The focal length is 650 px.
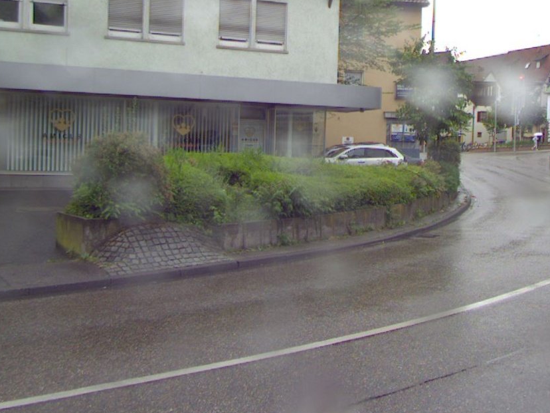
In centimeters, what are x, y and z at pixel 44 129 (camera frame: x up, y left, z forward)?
(205, 635, 1796)

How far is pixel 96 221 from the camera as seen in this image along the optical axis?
9.23m

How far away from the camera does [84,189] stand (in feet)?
31.2

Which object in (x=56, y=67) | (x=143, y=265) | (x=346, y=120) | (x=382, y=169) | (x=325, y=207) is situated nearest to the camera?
(x=143, y=265)

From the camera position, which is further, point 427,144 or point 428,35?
point 427,144

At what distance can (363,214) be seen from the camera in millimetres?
13206

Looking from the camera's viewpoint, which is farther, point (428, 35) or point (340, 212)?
point (428, 35)

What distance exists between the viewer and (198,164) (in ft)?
36.8

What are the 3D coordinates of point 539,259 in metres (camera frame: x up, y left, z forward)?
(-0.74, -3.89, 9.68)

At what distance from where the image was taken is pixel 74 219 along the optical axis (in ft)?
30.7

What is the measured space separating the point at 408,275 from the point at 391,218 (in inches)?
72.8

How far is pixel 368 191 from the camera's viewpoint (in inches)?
526

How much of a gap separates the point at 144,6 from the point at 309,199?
9.77 meters

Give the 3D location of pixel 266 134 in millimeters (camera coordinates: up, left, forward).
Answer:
(2215, 274, 20901)

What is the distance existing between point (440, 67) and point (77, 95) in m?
10.4

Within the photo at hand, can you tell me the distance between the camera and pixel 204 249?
972 cm

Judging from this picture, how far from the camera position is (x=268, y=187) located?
10936mm

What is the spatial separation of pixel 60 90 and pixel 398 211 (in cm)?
986

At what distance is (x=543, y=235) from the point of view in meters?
12.2

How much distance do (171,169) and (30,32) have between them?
31.1ft

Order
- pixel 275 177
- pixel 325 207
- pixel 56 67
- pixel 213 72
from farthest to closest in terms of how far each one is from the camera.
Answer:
pixel 213 72, pixel 56 67, pixel 325 207, pixel 275 177

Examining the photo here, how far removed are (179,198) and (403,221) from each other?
592cm

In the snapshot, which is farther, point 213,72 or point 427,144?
point 427,144
